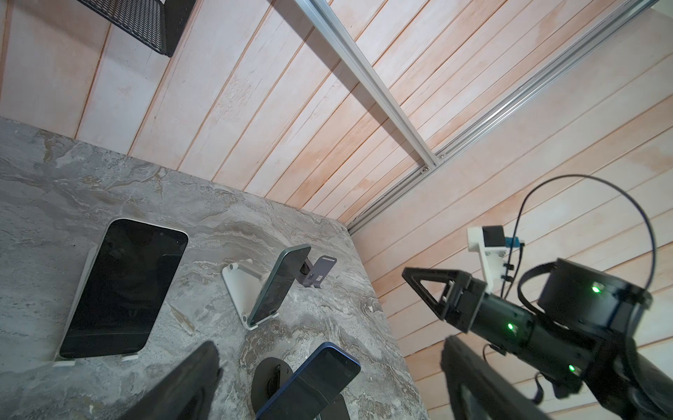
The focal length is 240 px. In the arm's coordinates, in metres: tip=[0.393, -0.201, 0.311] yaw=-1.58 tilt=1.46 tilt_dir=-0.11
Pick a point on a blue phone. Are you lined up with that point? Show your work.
Blue phone: pixel (330, 368)
Spot straight below the gripper: below the picture
Offset right in the picture ≈ 0.162 m
Offset up in the picture ≈ 0.098 m
Picture right, in the arm's axes = (cos(yaw), sin(yaw)) = (cos(-1.58), sin(-1.58)) = (-0.009, -1.000)
Picture up, in the arm's axes = (-sin(yaw), cos(yaw)) = (1.000, -0.009)
Move = offset right * picture right + offset up * picture up = 0.162 * (-0.009, -1.000) + 0.098 * (1.000, -0.009) = (0.097, -0.163) m
Goal = tip + move = (0.393, -0.201) + (0.097, -0.163) = (0.490, -0.364) m
Distance to move = sqrt(0.097^2 + (-0.163)^2) = 0.190 m
Lined up (within 0.02 m)? 0.190 >= 0.02, so no
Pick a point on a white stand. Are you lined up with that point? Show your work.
White stand: pixel (244, 279)
Spot straight below the gripper: below the picture
Offset right in the picture ≈ 0.053 m
Offset up in the picture ≈ 0.249 m
Picture right, in the arm's axes = (cos(yaw), sin(yaw)) = (cos(-1.58), sin(-1.58)) = (-0.009, -1.000)
Picture up, in the arm's axes = (-sin(yaw), cos(yaw)) = (1.000, -0.009)
Move = offset right * picture right + offset up * picture up = 0.053 * (-0.009, -1.000) + 0.249 * (1.000, -0.009) = (0.249, -0.055) m
Goal = tip + move = (0.393, -0.201) + (0.249, -0.055) = (0.642, -0.256) m
Distance to move = sqrt(0.249^2 + (-0.055)^2) = 0.255 m
Lined up (within 0.02 m)? 0.255 >= 0.02, so no
